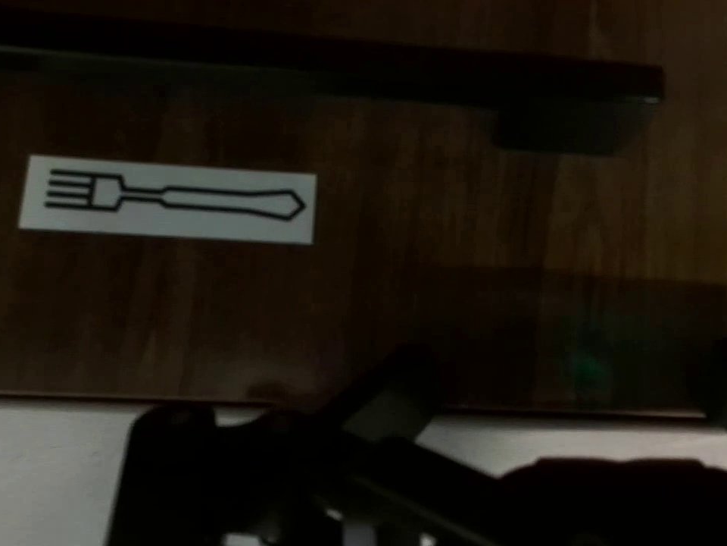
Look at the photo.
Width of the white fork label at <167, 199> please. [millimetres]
19
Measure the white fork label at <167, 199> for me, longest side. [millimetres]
73
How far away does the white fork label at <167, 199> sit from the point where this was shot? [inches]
5.6
